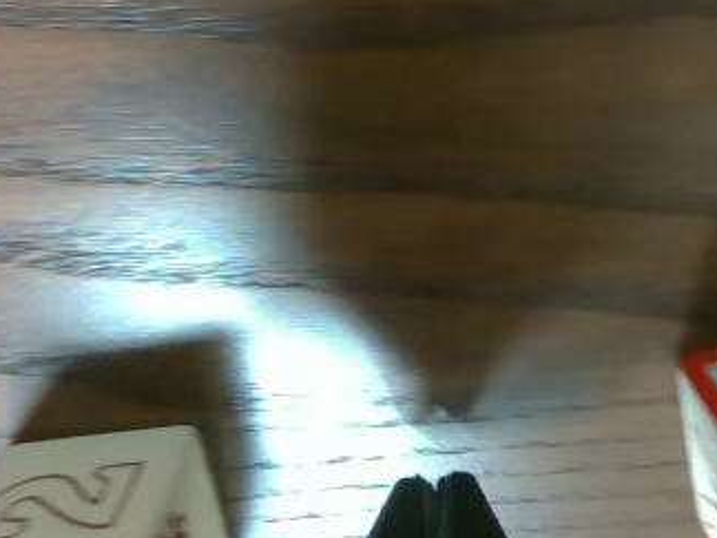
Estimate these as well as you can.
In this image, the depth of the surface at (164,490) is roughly 9.7 centimeters.
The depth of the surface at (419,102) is 8.8 centimeters.
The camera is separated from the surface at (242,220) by 9.5 centimeters.
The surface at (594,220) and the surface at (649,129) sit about 1.3 centimeters from each other.
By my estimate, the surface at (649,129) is 8.7 centimeters from the camera.
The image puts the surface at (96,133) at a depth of 9.2 centimeters.
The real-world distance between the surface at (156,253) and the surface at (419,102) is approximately 4.0 centimeters.
